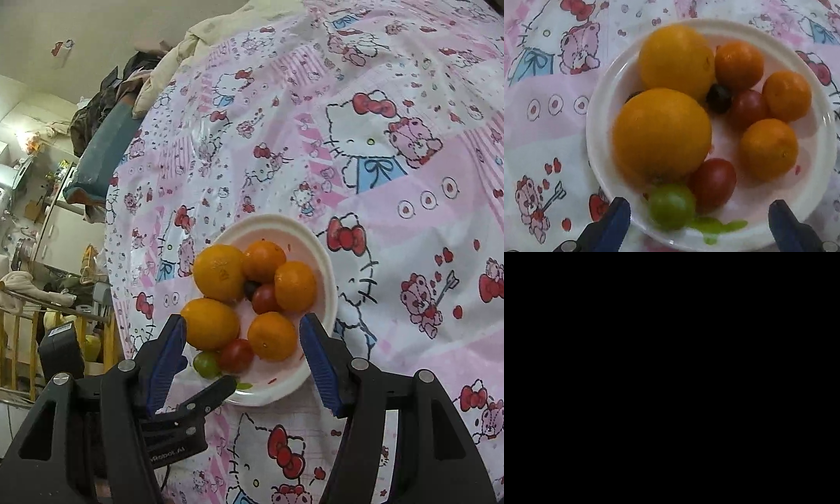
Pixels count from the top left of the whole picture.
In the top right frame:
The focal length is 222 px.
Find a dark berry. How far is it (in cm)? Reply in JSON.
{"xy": [719, 98], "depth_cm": 17.1}
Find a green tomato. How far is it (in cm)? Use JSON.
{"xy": [672, 206], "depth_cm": 12.2}
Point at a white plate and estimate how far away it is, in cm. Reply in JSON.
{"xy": [823, 143], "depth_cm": 16.3}
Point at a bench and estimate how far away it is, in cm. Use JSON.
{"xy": [517, 129], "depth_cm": 13.9}
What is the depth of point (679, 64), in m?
0.138
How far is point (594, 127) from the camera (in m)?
0.147
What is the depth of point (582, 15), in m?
0.180
